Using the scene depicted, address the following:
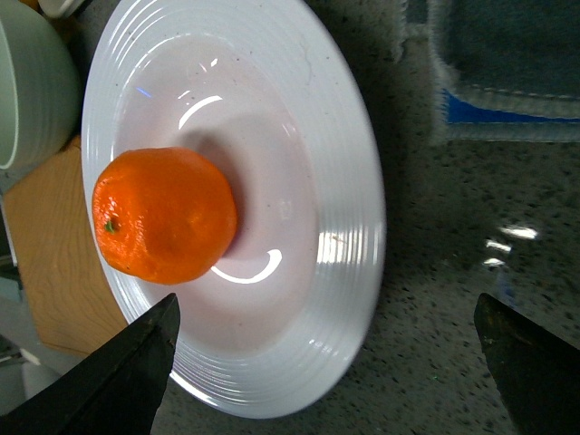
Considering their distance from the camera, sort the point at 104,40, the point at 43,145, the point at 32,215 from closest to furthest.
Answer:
the point at 104,40 → the point at 43,145 → the point at 32,215

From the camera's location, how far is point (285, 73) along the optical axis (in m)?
0.13

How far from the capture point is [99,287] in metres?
0.32

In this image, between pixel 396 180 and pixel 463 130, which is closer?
pixel 463 130

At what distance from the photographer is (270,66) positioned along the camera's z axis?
139 millimetres

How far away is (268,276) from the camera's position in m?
0.19

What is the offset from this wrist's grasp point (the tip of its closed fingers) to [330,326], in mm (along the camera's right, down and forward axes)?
(8, 18, 39)

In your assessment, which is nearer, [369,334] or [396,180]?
[396,180]

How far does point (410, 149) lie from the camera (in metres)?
0.14

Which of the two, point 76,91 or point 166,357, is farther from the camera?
point 76,91

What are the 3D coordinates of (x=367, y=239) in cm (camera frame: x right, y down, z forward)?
(2.6, 0.6, 12.2)

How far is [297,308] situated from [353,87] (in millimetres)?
94

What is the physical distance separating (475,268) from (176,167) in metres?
0.14

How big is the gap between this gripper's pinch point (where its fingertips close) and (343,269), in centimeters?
3.3

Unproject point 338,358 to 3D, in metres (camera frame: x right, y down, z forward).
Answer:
(0.018, 0.052, 0.137)

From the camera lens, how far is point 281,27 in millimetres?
129

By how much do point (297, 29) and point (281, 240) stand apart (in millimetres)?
95

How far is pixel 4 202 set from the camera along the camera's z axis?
471 millimetres

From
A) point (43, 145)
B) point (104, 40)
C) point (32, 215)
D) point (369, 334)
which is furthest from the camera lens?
point (32, 215)

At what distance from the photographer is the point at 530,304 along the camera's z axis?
0.13m

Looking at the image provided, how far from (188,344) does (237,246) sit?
68 mm

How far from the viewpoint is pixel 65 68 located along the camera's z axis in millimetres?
272

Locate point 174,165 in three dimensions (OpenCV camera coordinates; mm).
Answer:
(-56, -27, 173)

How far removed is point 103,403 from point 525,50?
13.6 centimetres

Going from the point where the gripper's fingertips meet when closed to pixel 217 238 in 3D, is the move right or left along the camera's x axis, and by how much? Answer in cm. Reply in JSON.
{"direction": "left", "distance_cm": 4.4}

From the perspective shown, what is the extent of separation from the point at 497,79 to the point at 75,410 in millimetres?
132

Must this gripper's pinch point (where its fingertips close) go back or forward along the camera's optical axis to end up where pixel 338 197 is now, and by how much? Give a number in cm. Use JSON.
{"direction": "forward", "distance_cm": 2.8}
